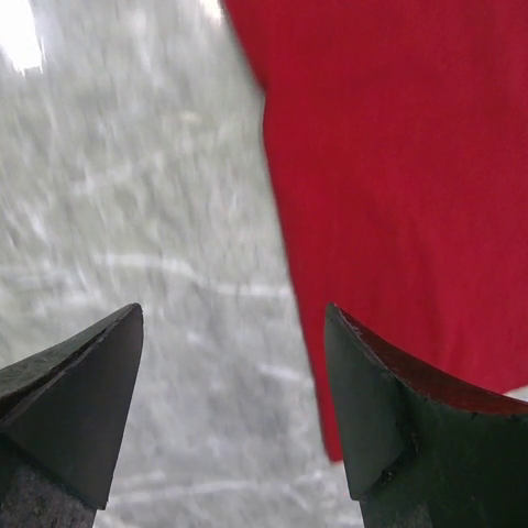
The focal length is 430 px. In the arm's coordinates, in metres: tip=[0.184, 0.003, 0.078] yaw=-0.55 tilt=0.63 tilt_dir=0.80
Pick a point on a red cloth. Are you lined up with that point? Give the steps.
Red cloth: pixel (427, 123)
Spot straight below the gripper: (214, 261)
Offset right in the image ≈ 0.106 m
Offset up in the image ≈ 0.068 m
Image right, in the arm's axes = (cos(yaw), sin(yaw)) = (cos(-0.55), sin(-0.55)) = (0.853, -0.523)
Image up, in the arm's axes = (-sin(yaw), cos(yaw)) = (0.523, 0.853)
Move = offset right × image right + offset up × image up = 0.106 × (0.853, -0.523) + 0.068 × (0.523, 0.853) = (0.126, 0.003) m
New position = tip + move = (0.184, 0.003) + (0.126, 0.003) = (0.310, 0.006) m
Distance to move = √(0.126² + 0.003²) = 0.126 m
Lined up (within 0.02 m)? 0.126 ≥ 0.02, so no
